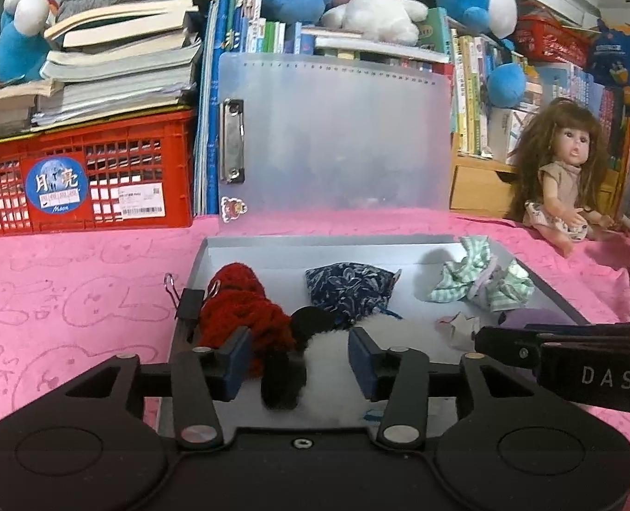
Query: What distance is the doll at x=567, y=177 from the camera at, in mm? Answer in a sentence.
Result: The distance between the lens and the doll at x=567, y=177 is 435 millimeters.
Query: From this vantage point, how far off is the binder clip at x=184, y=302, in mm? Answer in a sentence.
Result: The binder clip at x=184, y=302 lies at roughly 211 millimeters from the camera.
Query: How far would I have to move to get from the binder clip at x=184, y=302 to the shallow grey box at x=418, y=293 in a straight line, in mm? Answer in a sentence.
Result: Going straight from the binder clip at x=184, y=302 to the shallow grey box at x=418, y=293 covers 195 millimeters.
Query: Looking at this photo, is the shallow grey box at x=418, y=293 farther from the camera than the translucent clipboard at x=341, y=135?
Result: nope
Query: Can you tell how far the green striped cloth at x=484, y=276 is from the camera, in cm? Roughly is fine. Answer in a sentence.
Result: The green striped cloth at x=484, y=276 lies at roughly 26 centimeters from the camera.
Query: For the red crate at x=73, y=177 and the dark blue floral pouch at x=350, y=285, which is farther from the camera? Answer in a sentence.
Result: Between the red crate at x=73, y=177 and the dark blue floral pouch at x=350, y=285, the object deeper in the scene is the red crate.
